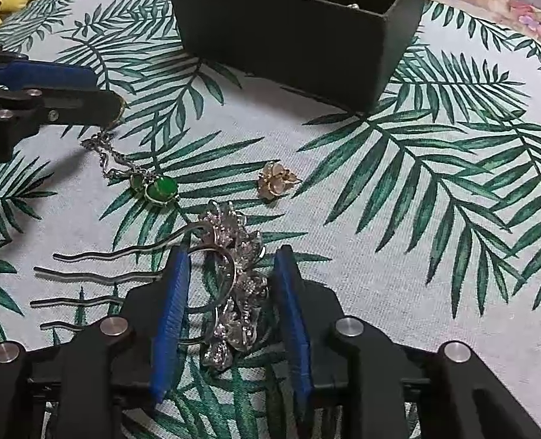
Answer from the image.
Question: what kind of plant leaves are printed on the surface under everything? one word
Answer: palm

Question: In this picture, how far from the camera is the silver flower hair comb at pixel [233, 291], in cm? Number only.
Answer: 11.9

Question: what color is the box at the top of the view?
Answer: black

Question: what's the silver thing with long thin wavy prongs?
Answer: a hair comb

